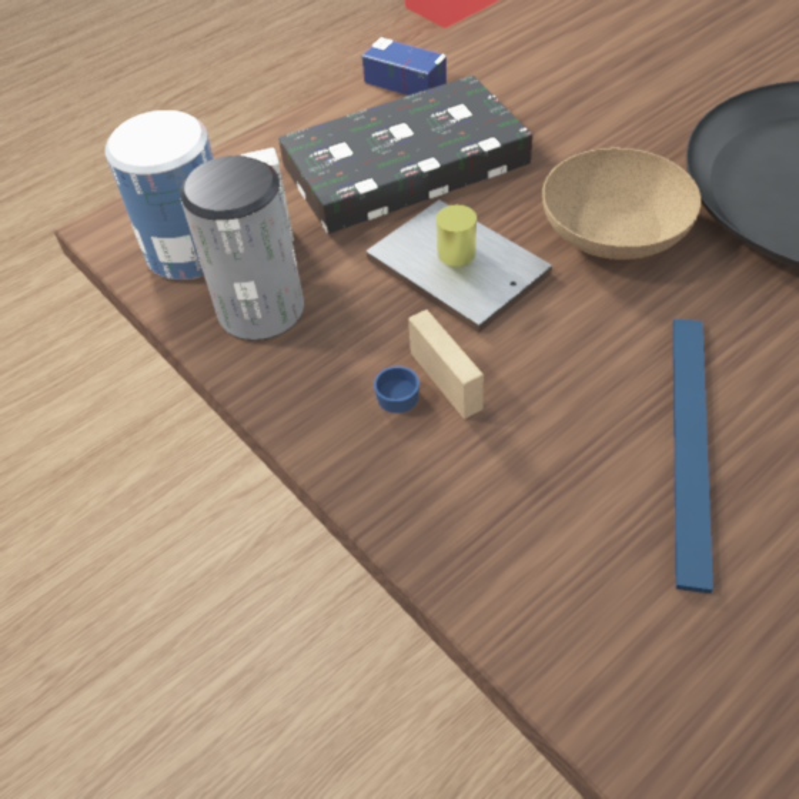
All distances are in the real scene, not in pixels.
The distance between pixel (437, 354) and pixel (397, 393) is 43mm.
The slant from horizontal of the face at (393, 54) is 1°.
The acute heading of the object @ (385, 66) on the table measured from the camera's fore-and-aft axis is 55°.
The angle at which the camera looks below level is 51°.
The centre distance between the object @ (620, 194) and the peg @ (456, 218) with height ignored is 131mm.
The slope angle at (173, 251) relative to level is 90°.
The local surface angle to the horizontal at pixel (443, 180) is 90°.
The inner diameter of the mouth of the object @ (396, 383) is 28mm.
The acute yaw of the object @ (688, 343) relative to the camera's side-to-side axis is 80°.
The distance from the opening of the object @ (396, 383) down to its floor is 11mm.
